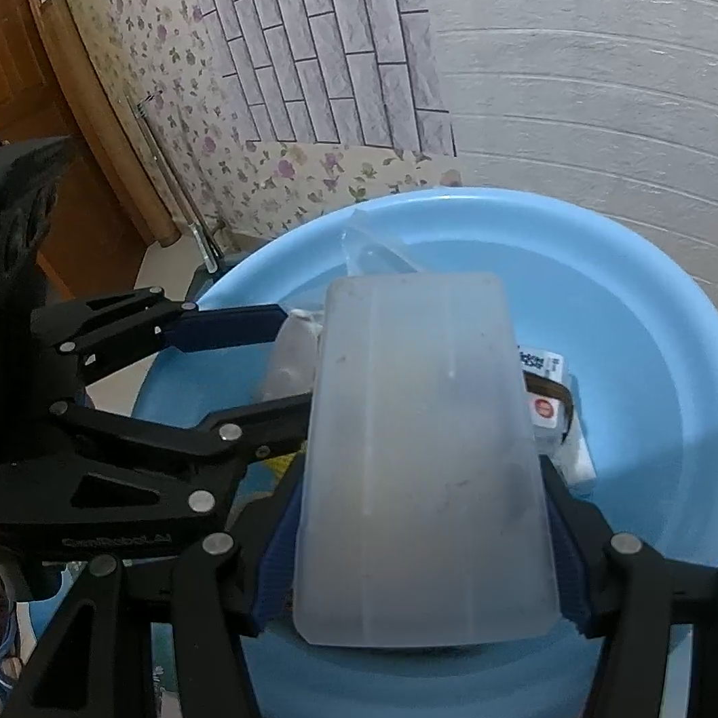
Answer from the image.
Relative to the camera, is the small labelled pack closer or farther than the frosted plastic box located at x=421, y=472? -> farther
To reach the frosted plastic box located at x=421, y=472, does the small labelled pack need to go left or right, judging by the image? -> left
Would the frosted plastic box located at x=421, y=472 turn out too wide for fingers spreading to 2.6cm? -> Yes.
